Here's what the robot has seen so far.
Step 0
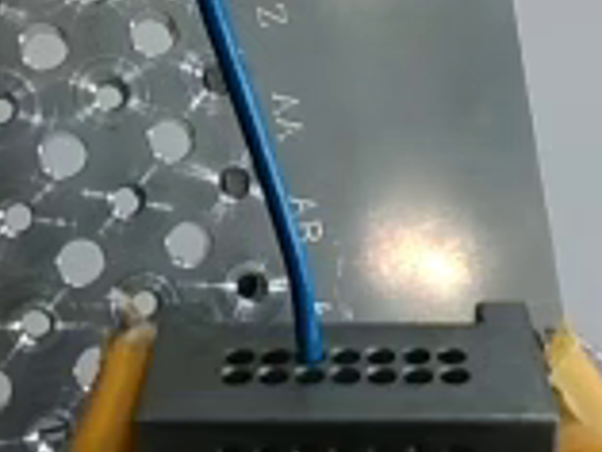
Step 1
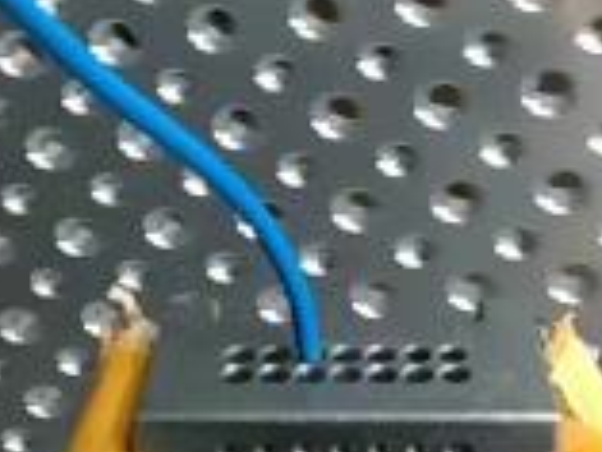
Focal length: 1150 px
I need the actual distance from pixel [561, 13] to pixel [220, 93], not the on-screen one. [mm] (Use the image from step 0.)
79

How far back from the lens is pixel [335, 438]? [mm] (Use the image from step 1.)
113

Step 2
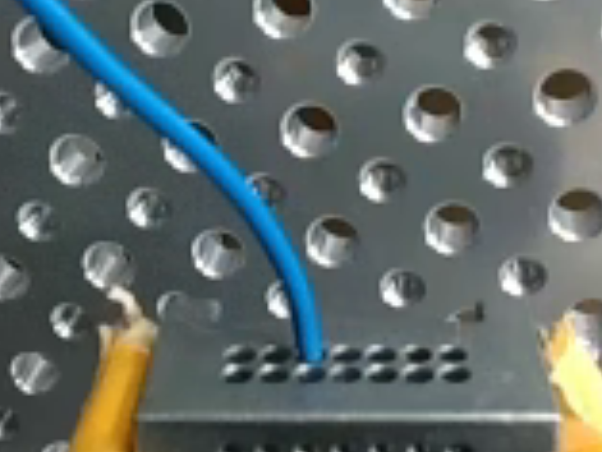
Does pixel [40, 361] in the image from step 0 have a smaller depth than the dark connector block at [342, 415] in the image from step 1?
Nope.

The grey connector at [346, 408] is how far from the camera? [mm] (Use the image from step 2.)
114

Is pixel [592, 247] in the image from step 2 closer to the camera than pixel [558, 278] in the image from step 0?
Yep.

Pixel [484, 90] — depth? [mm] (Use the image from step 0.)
228

